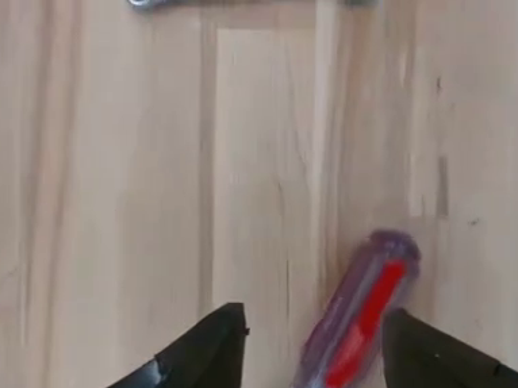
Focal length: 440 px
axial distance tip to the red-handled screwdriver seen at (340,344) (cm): 6.1
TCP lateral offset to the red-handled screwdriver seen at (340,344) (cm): 1.7 right
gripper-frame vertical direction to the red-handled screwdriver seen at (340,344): down
